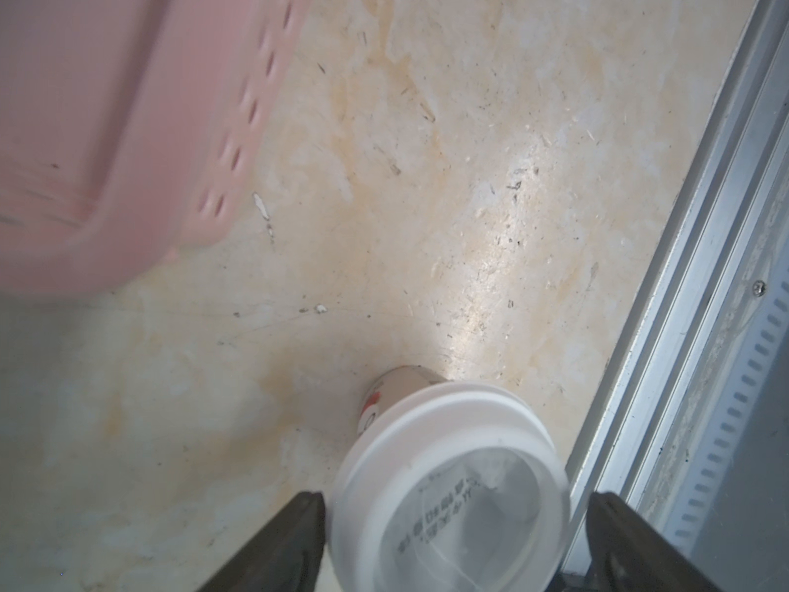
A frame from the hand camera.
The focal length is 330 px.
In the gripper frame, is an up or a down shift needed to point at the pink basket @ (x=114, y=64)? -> up
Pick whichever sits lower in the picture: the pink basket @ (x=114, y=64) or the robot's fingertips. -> the robot's fingertips
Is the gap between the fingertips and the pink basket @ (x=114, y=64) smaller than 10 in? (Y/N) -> Y
